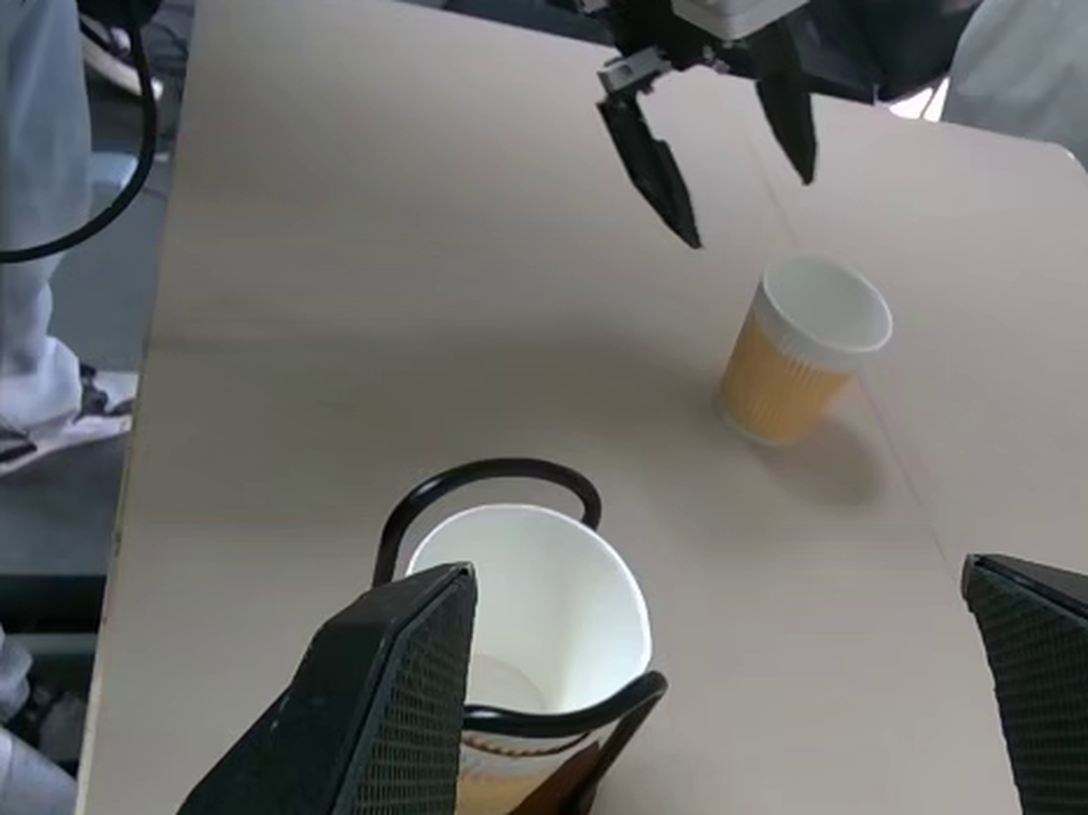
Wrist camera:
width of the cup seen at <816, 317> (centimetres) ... 5.7
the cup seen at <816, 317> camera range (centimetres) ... 46.9
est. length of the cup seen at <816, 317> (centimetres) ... 9.9
